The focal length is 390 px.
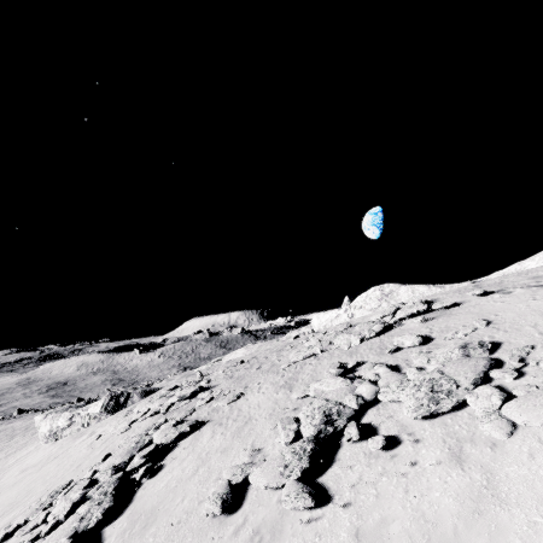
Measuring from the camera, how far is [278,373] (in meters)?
18.9

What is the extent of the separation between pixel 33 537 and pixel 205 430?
6132mm

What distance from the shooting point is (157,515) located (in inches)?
435

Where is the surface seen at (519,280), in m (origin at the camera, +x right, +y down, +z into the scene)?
(11.41, 0.45, 17.22)

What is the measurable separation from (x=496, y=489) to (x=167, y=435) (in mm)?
12351

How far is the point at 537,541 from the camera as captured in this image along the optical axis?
6.12 meters

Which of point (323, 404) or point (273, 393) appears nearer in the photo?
point (323, 404)

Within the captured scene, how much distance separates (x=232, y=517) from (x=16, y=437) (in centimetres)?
4732

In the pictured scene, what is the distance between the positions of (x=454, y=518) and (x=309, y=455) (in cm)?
393

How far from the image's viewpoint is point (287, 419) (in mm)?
12303

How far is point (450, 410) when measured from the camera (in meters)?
9.82

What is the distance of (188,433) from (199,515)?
5.96m

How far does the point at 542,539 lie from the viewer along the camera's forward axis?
20.0ft

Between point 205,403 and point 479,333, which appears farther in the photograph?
point 205,403

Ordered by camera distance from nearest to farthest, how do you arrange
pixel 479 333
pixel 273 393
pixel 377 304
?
1. pixel 479 333
2. pixel 273 393
3. pixel 377 304

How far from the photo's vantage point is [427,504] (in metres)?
7.60

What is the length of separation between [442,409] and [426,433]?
742mm

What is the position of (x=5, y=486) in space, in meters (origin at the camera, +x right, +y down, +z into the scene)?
(-15.57, 12.70, 23.76)

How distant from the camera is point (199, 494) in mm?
11151

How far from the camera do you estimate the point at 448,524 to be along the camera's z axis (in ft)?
23.1

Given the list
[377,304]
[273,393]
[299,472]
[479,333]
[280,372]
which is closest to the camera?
[299,472]

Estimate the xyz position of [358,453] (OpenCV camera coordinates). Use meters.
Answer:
(2.29, 4.72, 10.01)

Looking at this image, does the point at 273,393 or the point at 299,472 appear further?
the point at 273,393
